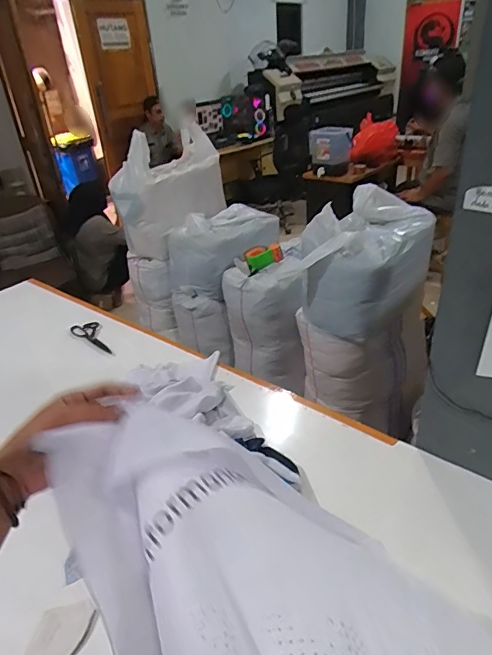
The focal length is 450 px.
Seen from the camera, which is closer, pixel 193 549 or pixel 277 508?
pixel 193 549

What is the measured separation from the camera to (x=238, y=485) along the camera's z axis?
40.1 cm

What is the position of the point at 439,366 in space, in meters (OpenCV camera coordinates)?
(0.317, 0.064, 0.731)

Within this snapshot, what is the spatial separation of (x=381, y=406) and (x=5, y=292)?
1.408 m

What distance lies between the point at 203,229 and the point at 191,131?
46.1 centimetres

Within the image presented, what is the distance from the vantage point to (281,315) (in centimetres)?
160.0

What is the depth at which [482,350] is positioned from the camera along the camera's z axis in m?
0.668

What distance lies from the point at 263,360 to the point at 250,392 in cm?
70.0

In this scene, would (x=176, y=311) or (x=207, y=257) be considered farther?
(x=176, y=311)

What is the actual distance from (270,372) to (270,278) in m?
0.361

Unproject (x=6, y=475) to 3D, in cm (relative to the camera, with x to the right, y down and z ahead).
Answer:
(-23.4, 14.4, 43.6)

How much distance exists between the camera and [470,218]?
60.8cm

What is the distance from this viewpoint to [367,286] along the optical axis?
52.90 inches

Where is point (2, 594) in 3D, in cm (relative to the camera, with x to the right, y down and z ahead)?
(-34.9, 38.2, 64.0)

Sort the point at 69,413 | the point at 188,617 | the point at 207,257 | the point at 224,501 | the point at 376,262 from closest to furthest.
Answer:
1. the point at 188,617
2. the point at 224,501
3. the point at 69,413
4. the point at 376,262
5. the point at 207,257

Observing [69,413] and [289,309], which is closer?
[69,413]

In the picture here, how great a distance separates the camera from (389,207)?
60.16 inches

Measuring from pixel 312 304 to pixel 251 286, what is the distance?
0.264m

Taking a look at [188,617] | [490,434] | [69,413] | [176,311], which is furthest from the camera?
[176,311]

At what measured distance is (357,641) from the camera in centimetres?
31.6

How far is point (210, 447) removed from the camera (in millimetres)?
408

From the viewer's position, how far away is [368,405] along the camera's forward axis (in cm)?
159.0

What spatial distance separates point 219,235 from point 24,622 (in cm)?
137.8
